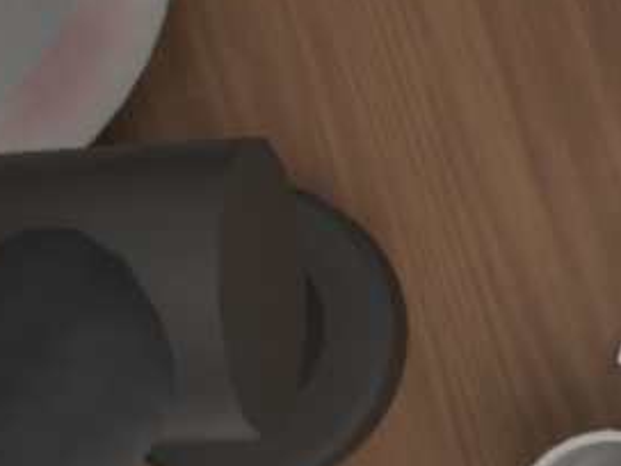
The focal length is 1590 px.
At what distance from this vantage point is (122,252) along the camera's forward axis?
0.422 m

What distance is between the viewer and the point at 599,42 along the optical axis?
59.4 cm

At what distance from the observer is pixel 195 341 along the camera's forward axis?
0.418 m

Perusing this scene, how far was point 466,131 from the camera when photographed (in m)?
0.602
